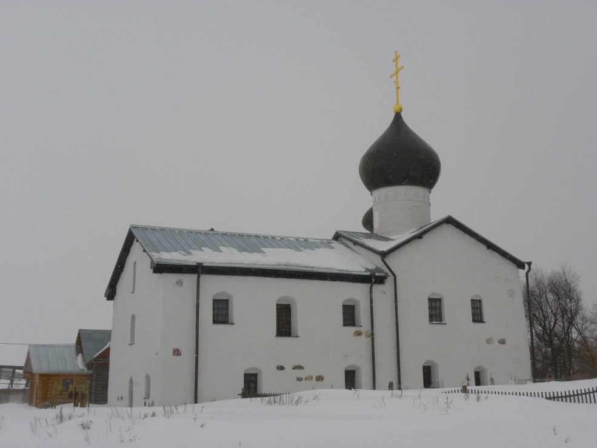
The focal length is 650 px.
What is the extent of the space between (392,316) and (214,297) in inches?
257

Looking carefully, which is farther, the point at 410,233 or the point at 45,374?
the point at 45,374

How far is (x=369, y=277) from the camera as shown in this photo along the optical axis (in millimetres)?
22844

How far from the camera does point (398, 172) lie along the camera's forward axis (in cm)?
2738

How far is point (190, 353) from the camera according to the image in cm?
1945

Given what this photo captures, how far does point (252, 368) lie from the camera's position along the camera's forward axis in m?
20.3

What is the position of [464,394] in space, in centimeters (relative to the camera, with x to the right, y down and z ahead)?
(394, 404, 1532)

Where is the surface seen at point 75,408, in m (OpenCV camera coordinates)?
(-5.41, 4.49, 15.72)

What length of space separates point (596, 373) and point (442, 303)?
22.8 m

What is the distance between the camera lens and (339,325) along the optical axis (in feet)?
72.0

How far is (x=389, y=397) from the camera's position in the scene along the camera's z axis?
1488 cm

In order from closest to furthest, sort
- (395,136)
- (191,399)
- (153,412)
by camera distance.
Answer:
(153,412) → (191,399) → (395,136)

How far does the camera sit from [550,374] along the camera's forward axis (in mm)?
44144

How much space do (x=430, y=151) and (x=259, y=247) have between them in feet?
30.6

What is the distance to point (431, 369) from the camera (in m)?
23.3

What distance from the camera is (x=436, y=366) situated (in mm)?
23131

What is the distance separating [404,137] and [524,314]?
872cm

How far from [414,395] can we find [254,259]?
792 centimetres

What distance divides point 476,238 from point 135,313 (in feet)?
43.7

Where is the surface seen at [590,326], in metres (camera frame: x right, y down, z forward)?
(20.65, 7.25, 45.71)

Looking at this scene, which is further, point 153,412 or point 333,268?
point 333,268

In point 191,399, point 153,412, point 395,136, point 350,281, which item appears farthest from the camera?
point 395,136

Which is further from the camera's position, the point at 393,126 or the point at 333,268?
the point at 393,126
